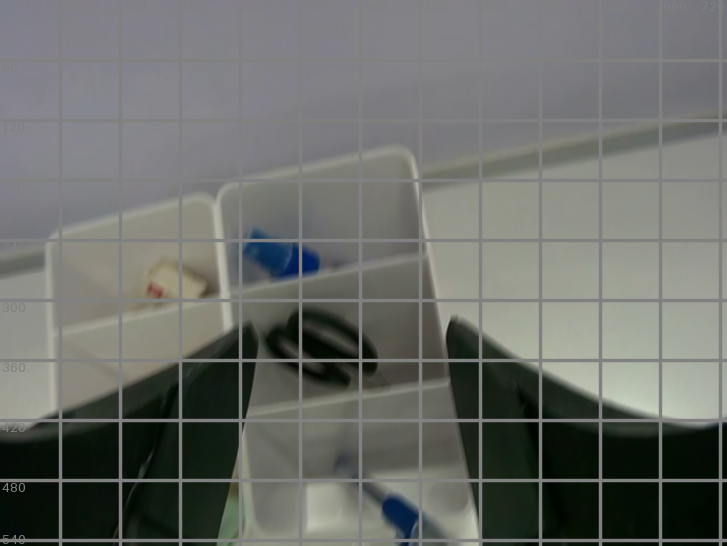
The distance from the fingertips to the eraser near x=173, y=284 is 14.2 cm.
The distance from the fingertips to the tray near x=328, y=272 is 6.0 cm.
